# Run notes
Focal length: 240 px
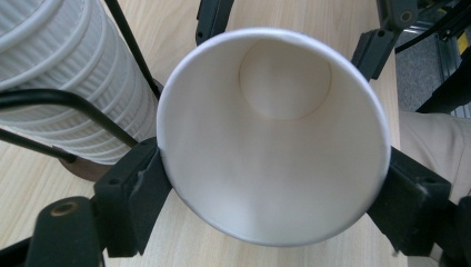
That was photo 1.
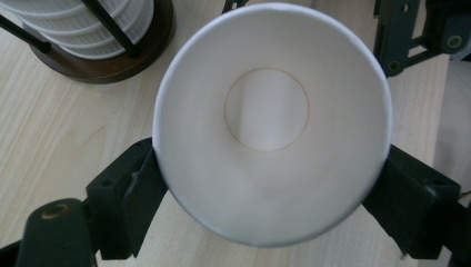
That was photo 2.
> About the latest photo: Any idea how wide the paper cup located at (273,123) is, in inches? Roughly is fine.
3 inches
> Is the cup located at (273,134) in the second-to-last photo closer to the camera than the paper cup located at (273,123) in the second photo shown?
no
